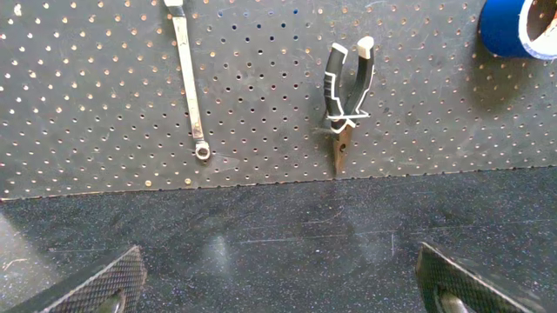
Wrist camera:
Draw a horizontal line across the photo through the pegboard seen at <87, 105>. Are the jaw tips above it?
no
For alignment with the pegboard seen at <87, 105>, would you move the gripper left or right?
left
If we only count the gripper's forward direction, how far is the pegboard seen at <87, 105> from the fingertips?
approx. 23.0 centimetres
